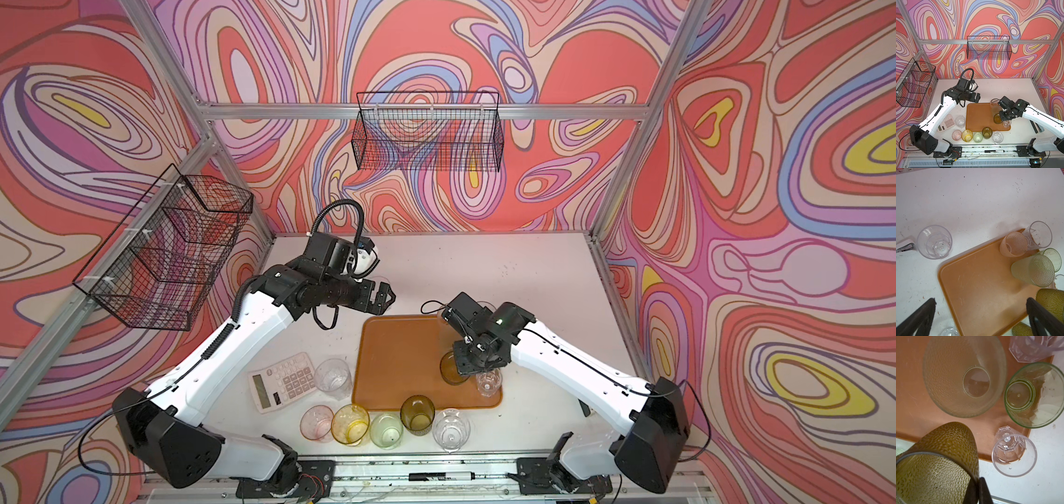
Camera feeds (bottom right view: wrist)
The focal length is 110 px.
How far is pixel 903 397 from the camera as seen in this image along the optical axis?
229mm

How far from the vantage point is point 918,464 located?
111mm

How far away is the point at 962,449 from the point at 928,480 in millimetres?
60

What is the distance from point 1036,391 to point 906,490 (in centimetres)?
21.9

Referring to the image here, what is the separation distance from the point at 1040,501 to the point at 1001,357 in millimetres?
303

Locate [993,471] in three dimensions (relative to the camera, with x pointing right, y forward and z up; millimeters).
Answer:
(30, 253, -110)

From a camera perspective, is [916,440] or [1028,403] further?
[916,440]

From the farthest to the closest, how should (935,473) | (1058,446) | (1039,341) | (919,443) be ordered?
1. (1058,446)
2. (1039,341)
3. (935,473)
4. (919,443)

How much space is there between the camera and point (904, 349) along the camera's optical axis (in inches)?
8.22

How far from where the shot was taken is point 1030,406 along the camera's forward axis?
0.673 feet

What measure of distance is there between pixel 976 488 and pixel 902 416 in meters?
0.24

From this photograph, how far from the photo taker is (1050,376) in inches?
5.66

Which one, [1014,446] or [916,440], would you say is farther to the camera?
[916,440]

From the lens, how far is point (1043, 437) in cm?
22.8

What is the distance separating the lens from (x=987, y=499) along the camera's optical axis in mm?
68

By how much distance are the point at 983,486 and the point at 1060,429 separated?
0.689ft

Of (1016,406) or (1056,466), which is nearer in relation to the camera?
(1016,406)

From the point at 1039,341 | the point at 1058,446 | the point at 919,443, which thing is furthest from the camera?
the point at 1058,446

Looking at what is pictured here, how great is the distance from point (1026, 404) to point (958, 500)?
179mm

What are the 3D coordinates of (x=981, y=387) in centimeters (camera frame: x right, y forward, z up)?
(0.2, 21.2, 5.8)

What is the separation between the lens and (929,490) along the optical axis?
0.369ft

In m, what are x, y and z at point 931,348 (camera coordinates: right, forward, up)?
(-0.044, 0.100, 0.061)

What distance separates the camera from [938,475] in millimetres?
126
